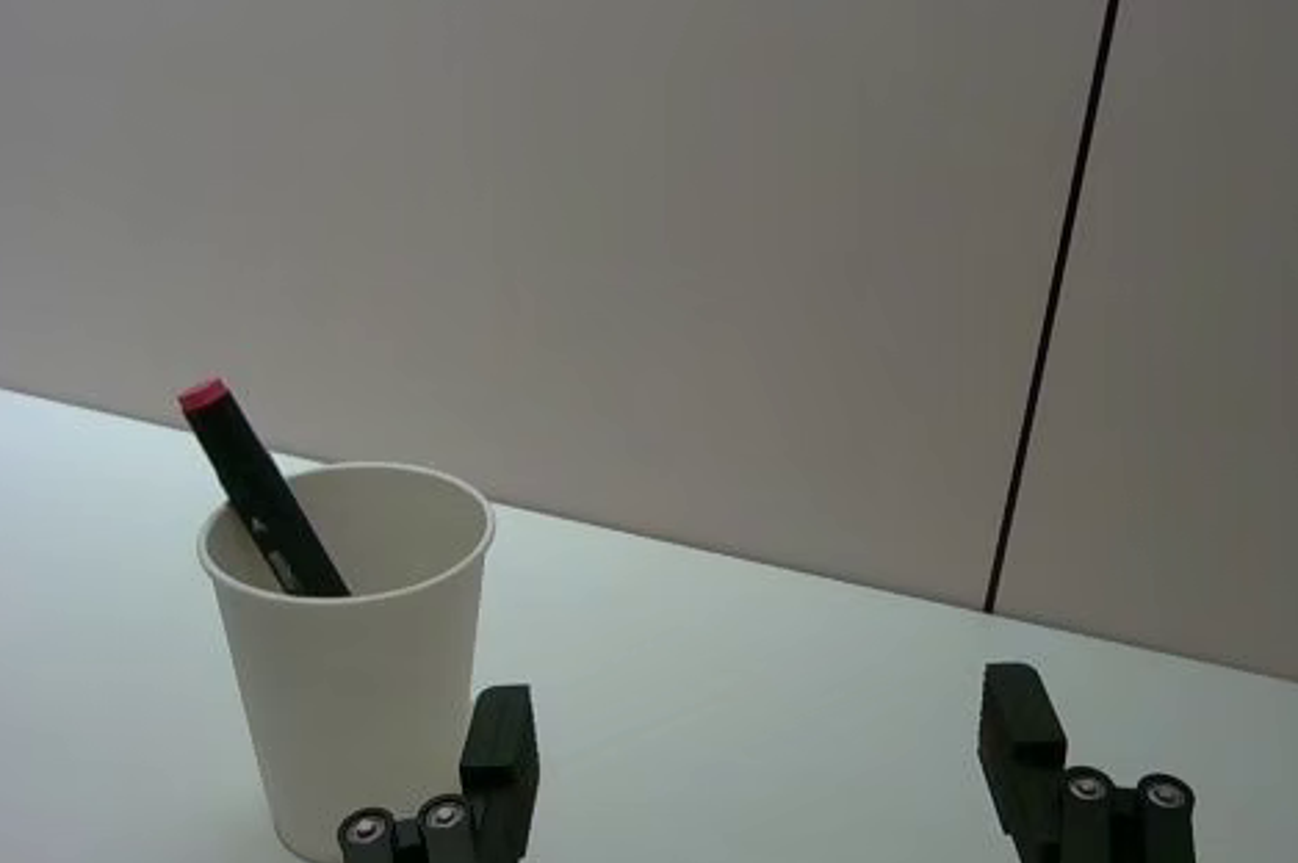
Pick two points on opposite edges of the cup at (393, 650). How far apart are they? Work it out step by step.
True size ~ 7.0 cm
Endpoints: (241, 693), (476, 628)
Apparent size = sqrt((476 - 241)**2 + (693 - 628)**2) = 244 px
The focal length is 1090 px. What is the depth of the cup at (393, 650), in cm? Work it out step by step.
Depth = focal length * true size / apparent size = 1090 * 7.0 / 244 = 31.3 cm
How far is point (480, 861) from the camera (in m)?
0.14
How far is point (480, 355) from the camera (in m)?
0.56
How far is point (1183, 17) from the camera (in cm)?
40.9
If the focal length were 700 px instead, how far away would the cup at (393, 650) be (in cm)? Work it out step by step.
Depth = focal length * true size / apparent size = 700 * 7.0 / 244 = 20.1 cm
